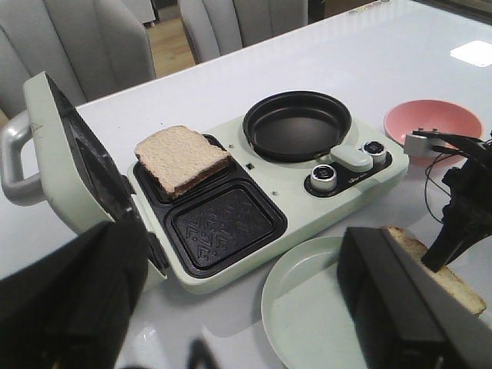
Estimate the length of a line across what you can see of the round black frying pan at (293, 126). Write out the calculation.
True size: about 16.4 cm
Edges: (243, 126), (350, 126)
Apparent size = 350 - 243 = 107 px
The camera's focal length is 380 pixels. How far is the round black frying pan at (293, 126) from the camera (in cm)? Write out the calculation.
Depth = focal length * true size / apparent size = 380 * 16.4 / 107 = 58.2 cm
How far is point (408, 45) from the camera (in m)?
0.86
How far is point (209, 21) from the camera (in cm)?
132.4
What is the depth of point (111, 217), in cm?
31.1
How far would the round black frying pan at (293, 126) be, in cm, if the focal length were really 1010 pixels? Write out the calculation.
Depth = focal length * true size / apparent size = 1010 * 16.4 / 107 = 154.8 cm
